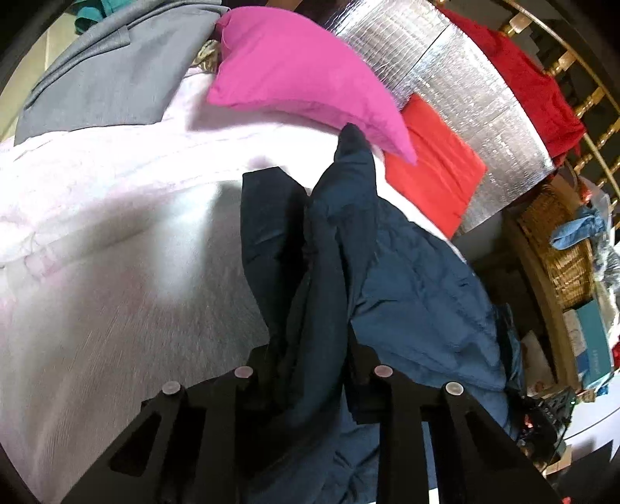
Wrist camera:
what is distance between the magenta pillow @ 302,74 and the pale pink-white bedspread @ 116,252
Use cm. Round it. Use a full sentence.
Answer:
A string stretched from the magenta pillow @ 302,74 to the pale pink-white bedspread @ 116,252 would measure 29 cm.
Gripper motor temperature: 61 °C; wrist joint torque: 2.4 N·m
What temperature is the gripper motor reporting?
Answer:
The gripper motor is reporting 61 °C.
Tell me the distance from the viewpoint to the point at 379,106. Use cm. Round it. Use a full sentence.
Answer:
The point at 379,106 is at a depth of 32 cm.
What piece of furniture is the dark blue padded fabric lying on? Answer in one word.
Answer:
Bed
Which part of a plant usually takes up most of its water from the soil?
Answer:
The roots take up most of a plant's water from the soil.
depth of the magenta pillow @ 302,74
Use cm. Round it. Use a full sentence.
Answer:
From the lens, the magenta pillow @ 302,74 is about 23 cm away.
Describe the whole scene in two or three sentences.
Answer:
A two-fingered black gripper is pinching a dark blue quilted fabric item over a bed with a pale cover. Bright pillows, a folded grey cloth and a silvery foil-like sheet lie further back. On the right there is a cluttered area with a wicker basket and assorted items.
closer one? the point at 410,111 / the point at 179,285
Use a full sentence.
Answer:
Of the point at 410,111 and the point at 179,285, the camera is closer to the point at 179,285.
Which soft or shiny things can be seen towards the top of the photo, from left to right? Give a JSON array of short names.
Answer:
["folded grey cloth", "pink pillow", "red-orange pillow", "silver foil-like sheet", "red cloth"]
